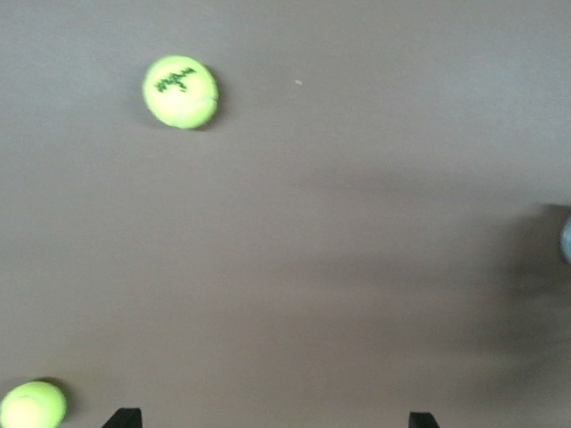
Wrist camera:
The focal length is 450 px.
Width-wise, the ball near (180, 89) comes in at 0.070 meters.
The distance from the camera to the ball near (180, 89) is 0.427 meters.
